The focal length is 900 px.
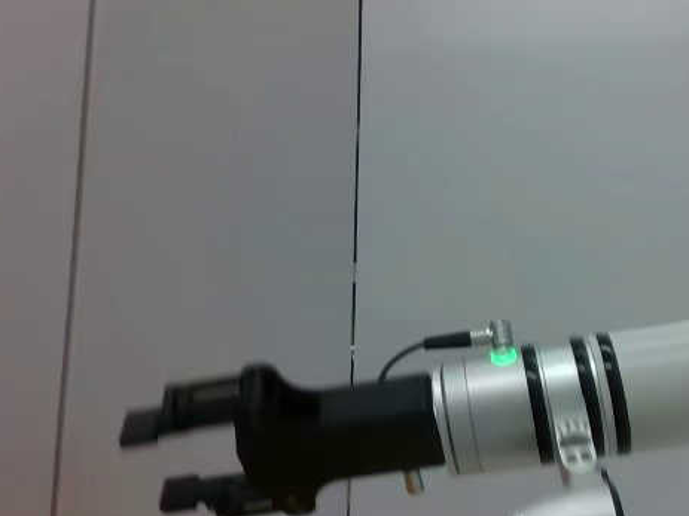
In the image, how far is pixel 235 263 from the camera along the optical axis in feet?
2.555

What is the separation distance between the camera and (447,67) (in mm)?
1000

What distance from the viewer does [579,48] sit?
95.7 centimetres

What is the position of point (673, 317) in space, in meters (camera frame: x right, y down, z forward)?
(0.318, 0.058, 0.865)

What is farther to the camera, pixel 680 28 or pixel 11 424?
pixel 680 28

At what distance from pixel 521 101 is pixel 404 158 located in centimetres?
13.8

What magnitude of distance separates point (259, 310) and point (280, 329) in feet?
0.126

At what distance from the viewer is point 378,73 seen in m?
1.024

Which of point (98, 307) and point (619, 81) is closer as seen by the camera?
point (98, 307)

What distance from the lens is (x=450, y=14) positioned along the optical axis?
1015 mm

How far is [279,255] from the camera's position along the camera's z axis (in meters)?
0.844

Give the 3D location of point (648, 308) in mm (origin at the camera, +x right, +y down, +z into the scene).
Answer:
(296, 49, 873)

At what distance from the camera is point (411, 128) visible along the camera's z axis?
99.6 centimetres

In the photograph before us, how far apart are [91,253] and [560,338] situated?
0.477 metres

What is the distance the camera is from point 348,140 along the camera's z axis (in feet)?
3.278

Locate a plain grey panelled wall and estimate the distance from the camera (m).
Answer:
[546,119], 0.950 m

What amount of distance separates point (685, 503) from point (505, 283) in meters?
0.271

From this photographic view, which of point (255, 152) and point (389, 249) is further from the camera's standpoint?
point (389, 249)
